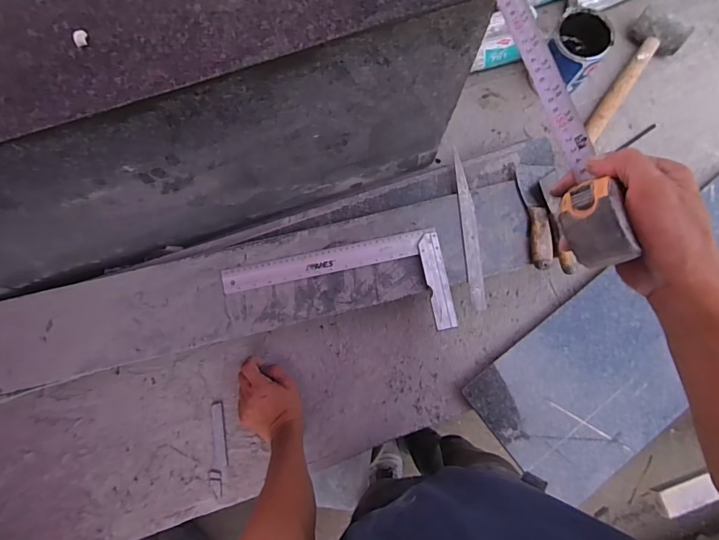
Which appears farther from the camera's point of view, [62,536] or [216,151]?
[62,536]

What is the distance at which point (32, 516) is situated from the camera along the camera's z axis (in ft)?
2.390

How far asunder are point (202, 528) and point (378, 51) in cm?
147.2

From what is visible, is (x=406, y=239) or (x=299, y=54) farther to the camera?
(x=406, y=239)

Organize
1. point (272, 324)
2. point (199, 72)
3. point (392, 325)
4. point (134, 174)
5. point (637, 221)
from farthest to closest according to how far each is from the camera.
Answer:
point (392, 325)
point (272, 324)
point (134, 174)
point (199, 72)
point (637, 221)

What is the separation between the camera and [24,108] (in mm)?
383

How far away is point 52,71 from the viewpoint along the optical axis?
0.389 meters

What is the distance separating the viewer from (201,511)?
72.3 centimetres

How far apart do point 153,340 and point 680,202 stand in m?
0.701

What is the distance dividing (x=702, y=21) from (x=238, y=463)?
1284 mm

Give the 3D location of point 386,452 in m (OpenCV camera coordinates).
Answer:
(0.090, 0.608, 1.412)

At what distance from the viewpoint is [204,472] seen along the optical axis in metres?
0.735

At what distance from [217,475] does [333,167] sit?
1.825 feet

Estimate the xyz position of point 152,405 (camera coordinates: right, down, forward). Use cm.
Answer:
(-36.7, 24.0, 75.1)

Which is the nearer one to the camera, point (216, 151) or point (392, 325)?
point (216, 151)

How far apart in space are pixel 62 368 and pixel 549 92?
788mm

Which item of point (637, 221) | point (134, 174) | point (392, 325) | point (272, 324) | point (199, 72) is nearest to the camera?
point (637, 221)

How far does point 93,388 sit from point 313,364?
15.61 inches

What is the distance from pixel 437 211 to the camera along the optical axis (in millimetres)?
723

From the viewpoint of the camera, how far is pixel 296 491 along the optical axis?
1.757 ft

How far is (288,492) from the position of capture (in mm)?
532

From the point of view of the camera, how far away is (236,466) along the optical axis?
730 millimetres

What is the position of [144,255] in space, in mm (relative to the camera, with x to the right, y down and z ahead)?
(-384, -26, 758)
